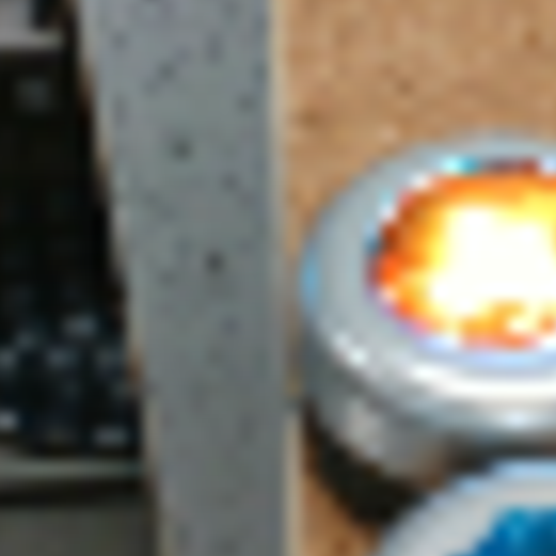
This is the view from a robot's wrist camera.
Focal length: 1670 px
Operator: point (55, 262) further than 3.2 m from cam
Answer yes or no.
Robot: no
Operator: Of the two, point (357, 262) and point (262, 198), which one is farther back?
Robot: point (262, 198)
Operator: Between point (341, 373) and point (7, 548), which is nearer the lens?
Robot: point (341, 373)
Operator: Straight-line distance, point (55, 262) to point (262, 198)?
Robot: about 0.73 m
